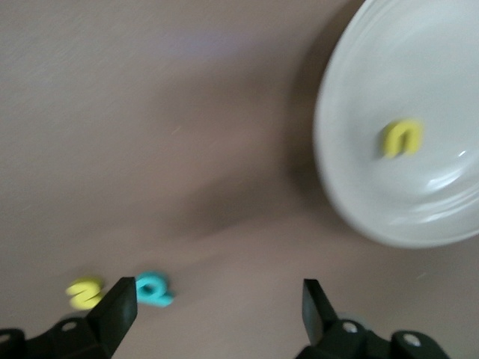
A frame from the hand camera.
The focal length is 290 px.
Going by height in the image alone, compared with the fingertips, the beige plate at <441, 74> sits higher.
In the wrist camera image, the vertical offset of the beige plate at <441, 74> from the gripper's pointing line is 127 millimeters up.
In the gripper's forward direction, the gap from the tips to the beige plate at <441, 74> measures 44 millimeters.
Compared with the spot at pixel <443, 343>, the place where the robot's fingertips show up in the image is higher.
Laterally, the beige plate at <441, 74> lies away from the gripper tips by 146 millimeters to the right.
